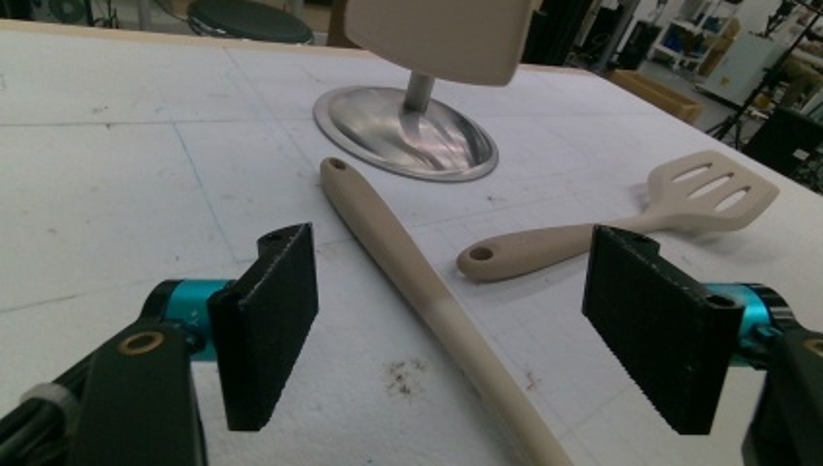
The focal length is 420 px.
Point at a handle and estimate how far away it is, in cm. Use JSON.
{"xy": [363, 210], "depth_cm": 21.1}
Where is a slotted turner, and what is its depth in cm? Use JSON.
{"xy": [709, 195], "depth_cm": 32.8}
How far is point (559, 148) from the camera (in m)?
0.40
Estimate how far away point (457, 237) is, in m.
0.24
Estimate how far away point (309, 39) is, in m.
1.14
